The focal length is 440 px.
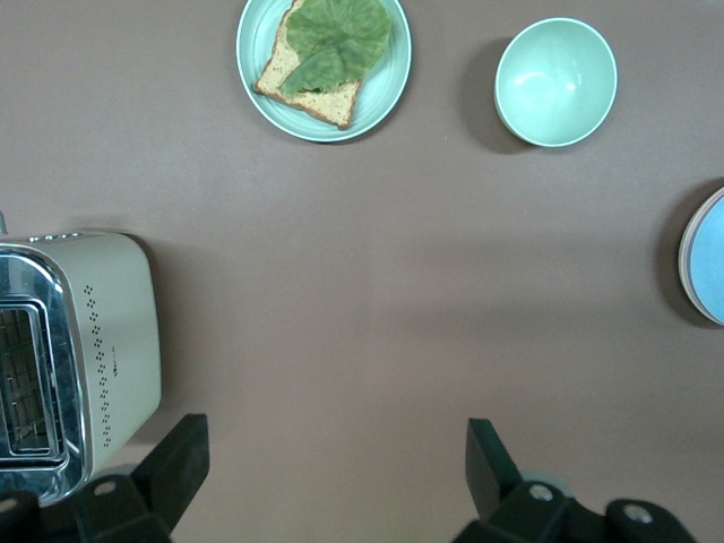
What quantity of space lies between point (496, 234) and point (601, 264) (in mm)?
144

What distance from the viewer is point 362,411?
58.9cm

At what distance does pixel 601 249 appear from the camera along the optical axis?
1.836ft

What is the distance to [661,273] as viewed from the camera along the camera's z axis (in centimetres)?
56.6

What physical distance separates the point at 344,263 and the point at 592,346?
34.7 centimetres

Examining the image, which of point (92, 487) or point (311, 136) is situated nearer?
point (92, 487)

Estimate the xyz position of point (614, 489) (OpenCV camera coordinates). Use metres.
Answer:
(0.353, 0.301, 0.615)

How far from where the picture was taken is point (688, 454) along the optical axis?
1.995 ft

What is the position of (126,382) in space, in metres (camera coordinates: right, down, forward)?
(-0.259, 0.115, 0.471)

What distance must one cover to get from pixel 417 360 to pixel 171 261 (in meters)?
0.340

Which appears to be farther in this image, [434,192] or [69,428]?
[434,192]

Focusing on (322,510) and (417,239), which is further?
(322,510)

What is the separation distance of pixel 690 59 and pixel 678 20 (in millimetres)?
47

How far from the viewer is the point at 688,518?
62.3 cm

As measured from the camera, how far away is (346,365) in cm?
57.7

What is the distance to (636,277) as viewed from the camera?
56.7cm

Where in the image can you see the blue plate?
[713,258]

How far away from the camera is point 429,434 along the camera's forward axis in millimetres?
596
